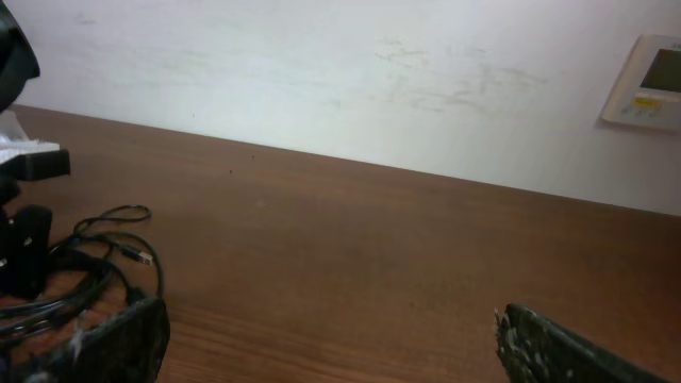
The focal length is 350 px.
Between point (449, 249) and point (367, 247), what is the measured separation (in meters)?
0.104

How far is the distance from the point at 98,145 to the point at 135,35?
200 mm

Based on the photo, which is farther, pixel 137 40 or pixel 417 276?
pixel 137 40

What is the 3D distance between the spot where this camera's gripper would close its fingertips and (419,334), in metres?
0.244

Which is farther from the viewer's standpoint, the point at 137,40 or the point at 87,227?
the point at 137,40

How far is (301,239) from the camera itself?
1.342ft

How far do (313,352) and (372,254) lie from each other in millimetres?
147

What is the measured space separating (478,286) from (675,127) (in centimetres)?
43.5

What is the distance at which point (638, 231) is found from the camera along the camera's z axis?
0.527 metres

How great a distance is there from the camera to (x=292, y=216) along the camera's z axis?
0.450 meters

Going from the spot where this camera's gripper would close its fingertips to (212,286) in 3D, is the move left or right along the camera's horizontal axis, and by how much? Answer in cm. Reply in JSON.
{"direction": "left", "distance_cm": 11.9}

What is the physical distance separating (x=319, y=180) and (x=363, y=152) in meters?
0.120

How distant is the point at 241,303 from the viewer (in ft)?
1.033

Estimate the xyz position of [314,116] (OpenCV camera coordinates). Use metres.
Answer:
(-0.040, -0.131, 0.608)

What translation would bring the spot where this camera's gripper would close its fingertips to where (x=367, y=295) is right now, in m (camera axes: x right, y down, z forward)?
(0.030, 0.068, 0.248)

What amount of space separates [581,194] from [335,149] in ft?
1.437

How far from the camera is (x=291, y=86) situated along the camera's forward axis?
59.1 cm

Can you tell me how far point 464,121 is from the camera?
1.880 ft

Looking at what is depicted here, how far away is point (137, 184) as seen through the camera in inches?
18.68

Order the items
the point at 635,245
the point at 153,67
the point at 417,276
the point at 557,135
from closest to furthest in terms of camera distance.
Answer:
the point at 417,276, the point at 635,245, the point at 557,135, the point at 153,67

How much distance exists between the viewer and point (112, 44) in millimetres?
604

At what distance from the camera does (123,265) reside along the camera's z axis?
33.9 cm

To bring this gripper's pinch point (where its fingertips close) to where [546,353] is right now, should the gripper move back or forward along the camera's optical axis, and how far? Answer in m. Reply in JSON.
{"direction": "back", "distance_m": 0.020}

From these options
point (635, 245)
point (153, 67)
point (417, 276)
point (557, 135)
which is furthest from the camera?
point (153, 67)

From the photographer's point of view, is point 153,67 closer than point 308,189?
No

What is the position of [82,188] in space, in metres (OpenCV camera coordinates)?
(-0.334, -0.003, 0.448)

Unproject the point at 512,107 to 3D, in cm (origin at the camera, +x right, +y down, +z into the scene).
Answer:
(28.1, -13.4, 55.2)
